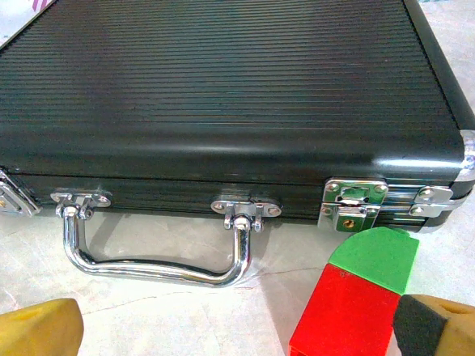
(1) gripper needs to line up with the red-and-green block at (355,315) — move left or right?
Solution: Right.
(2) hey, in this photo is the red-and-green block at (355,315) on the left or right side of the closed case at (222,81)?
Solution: Right.
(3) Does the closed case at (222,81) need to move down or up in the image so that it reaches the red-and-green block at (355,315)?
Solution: Down.
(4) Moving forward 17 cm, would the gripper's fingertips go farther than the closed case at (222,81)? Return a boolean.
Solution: True
